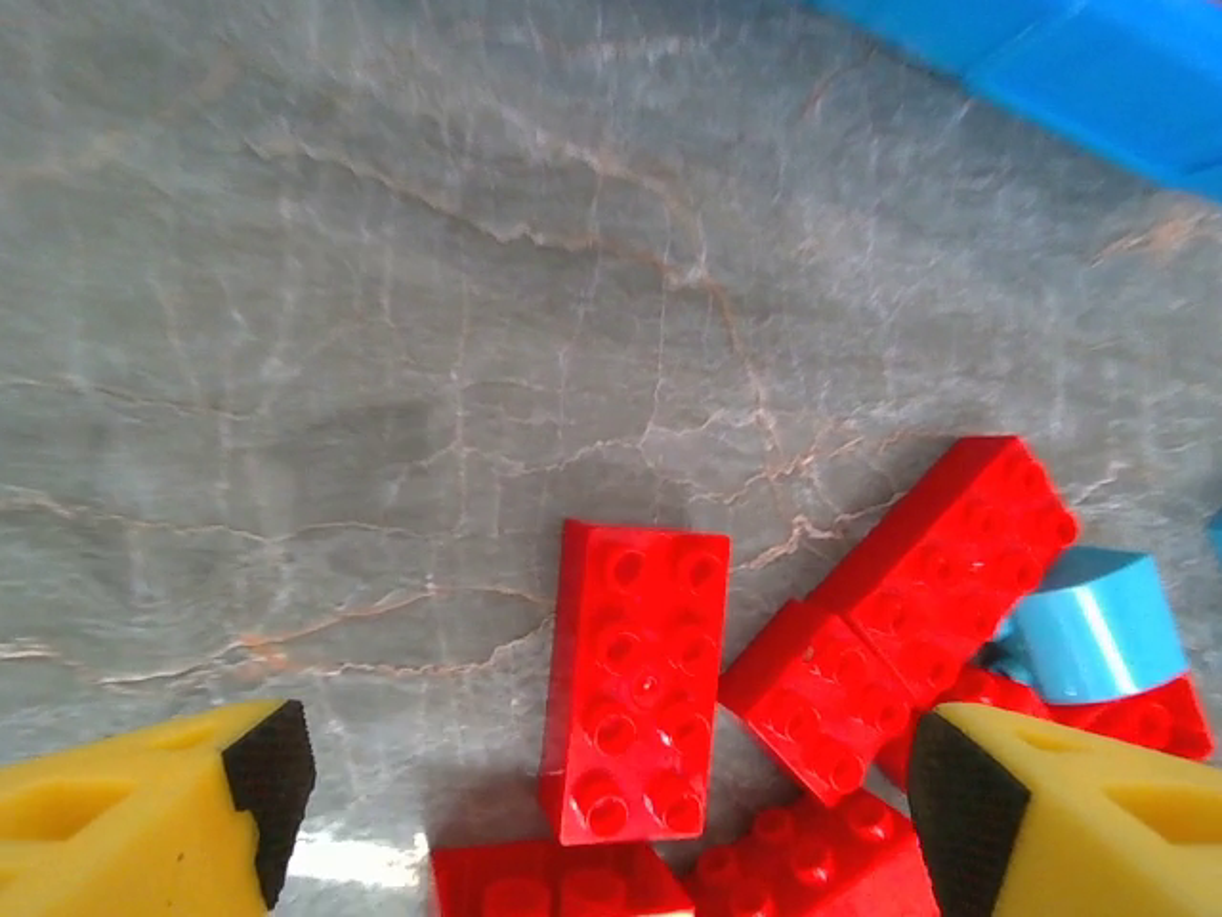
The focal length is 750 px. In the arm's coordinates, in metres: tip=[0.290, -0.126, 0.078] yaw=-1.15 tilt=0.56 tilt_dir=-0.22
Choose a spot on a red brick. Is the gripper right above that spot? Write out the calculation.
Red brick: at (636, 679)
Where the gripper would land: (498, 620)
Offset right in the picture ≈ 0.024 m
Offset up in the picture ≈ -0.010 m
Picture right, in the arm's axes = (cos(yaw), sin(yaw)) = (cos(-1.15), sin(-1.15)) = (0.408, -0.913)
Picture up, in the arm's axes = (-sin(yaw), cos(yaw)) = (0.913, 0.408)
Move = offset right * picture right + offset up * picture up = 0.024 * (0.408, -0.913) + (-0.010) * (0.913, 0.408) = (0.001, -0.026) m
Target = tip + move = (0.290, -0.126) + (0.001, -0.026) = (0.291, -0.152) m
Distance to move = sqrt(0.001^2 + (-0.026)^2) = 0.026 m
Lined up (within 0.02 m)? 0.026 >= 0.02, so no
